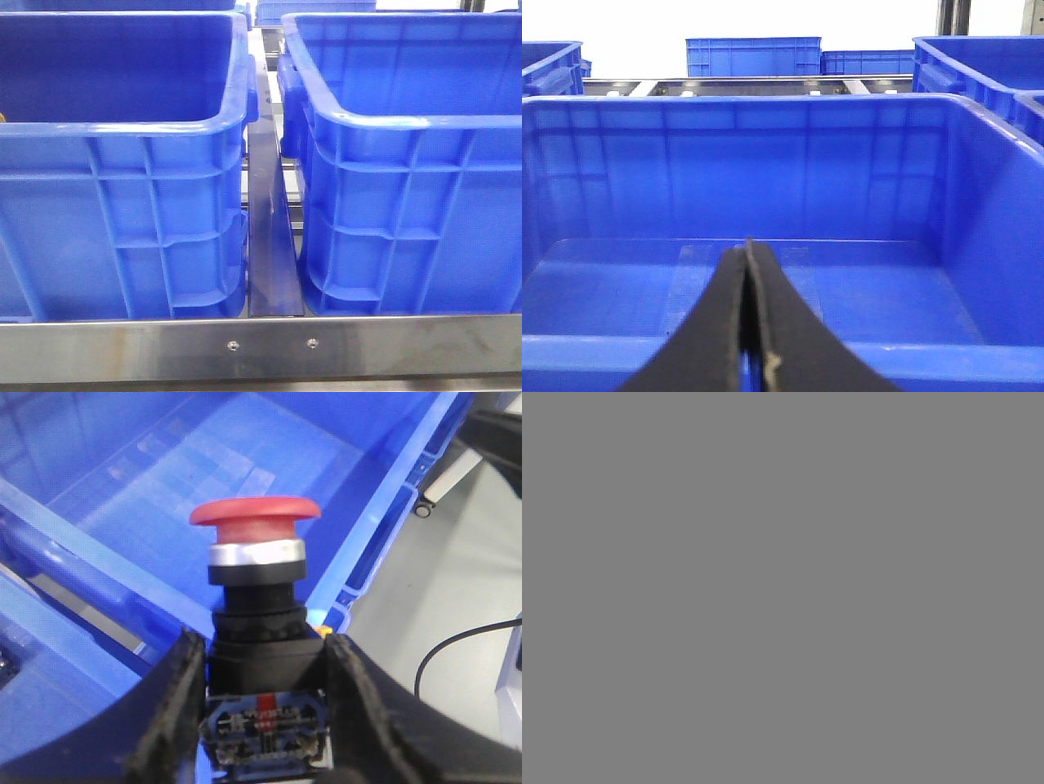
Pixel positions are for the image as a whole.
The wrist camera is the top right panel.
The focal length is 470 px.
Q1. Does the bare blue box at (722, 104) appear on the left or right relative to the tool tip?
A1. left

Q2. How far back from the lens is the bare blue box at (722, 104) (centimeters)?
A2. 44.7

